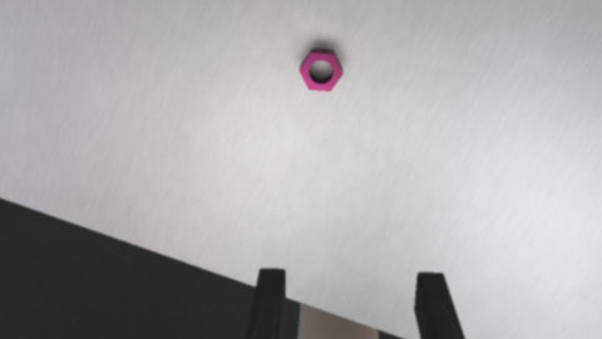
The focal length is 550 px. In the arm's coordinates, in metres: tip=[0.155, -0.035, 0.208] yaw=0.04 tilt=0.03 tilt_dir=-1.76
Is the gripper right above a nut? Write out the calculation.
Nut: at (321, 82)
Where the gripper would land: (340, 85)
Error right in the picture: about -0.013 m
Error up in the picture: about 0.005 m
Picture right, in the arm's axes = (cos(yaw), sin(yaw)) = (cos(0.04), sin(0.04)) = (0.999, 0.040)
Picture up, in the arm's axes = (-sin(yaw), cos(yaw)) = (-0.040, 0.999)
Move = error right * picture right + error up * picture up = -0.013 * (0.999, 0.040) + 0.005 * (-0.040, 0.999) = (-0.013, 0.004) m
Target = tip + move = (0.155, -0.035) + (-0.013, 0.004) = (0.142, -0.031) m
Length of the move = sqrt((-0.013)^2 + 0.004^2) = 0.014 m
Lined up (within 0.02 m)? 0.014 < 0.02, so yes
